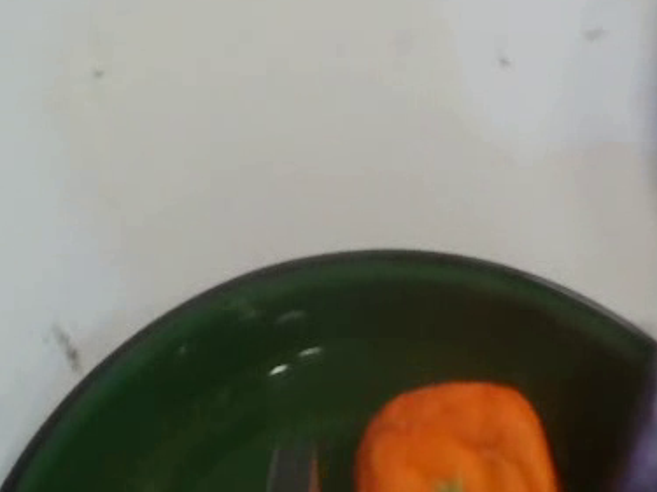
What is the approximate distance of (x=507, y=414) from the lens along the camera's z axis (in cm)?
25.7

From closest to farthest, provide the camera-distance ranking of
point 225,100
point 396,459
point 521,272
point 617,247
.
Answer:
1. point 396,459
2. point 521,272
3. point 617,247
4. point 225,100

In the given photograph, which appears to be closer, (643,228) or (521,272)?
(521,272)

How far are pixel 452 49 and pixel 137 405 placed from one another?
14.9cm

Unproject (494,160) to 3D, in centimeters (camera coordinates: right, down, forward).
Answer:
(5.1, -2.7, 32.7)

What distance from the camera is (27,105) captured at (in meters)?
0.351

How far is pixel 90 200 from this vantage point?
1.110 ft

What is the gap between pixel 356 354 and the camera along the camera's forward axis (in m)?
0.304

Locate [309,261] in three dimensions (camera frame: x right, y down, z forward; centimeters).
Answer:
(-0.5, 0.4, 29.5)

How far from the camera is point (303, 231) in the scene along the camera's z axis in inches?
12.88

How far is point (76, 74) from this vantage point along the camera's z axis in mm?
353

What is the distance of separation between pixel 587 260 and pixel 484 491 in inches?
3.66

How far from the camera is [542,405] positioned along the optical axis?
11.46 inches

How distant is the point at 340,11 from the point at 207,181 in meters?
0.071

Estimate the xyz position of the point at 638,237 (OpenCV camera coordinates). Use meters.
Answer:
(0.092, -0.003, 0.315)

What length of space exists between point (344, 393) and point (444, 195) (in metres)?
0.069

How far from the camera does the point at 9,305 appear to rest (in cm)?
33.0

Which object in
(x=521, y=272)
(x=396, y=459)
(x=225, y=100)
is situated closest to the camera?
(x=396, y=459)

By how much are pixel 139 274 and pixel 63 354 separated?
0.033m

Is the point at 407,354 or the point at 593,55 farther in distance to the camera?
the point at 593,55

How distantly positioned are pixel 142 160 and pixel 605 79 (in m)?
0.148

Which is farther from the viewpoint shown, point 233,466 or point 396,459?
point 233,466

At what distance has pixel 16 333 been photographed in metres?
0.327
